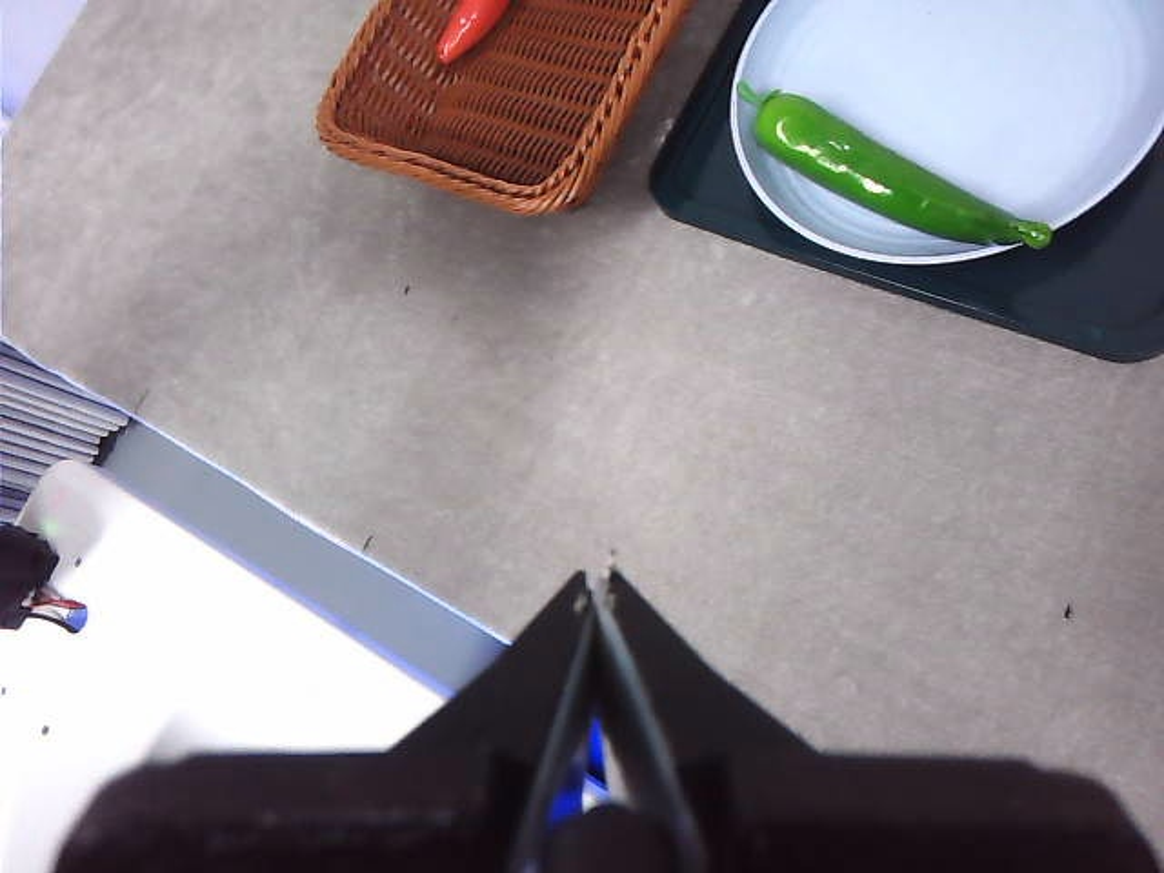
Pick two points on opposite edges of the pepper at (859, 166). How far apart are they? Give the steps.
Actual size ≈ 13.7 cm
Edge pixels: (757, 112), (1008, 245)
Size in pixels = sqrt((1008 - 757)^2 + (245 - 112)^2) = 284 px
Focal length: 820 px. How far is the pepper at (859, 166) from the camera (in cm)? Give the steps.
Distance from the camera = focal length * actual size / size in pixels = 820 * 13.7 / 284 = 39.6 cm
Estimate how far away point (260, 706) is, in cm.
46.0
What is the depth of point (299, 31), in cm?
61.0
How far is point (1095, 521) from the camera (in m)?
0.34
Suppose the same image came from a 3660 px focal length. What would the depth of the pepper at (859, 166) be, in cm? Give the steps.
Distance from the camera = focal length * actual size / size in pixels = 3660 * 13.7 / 284 = 176.6 cm
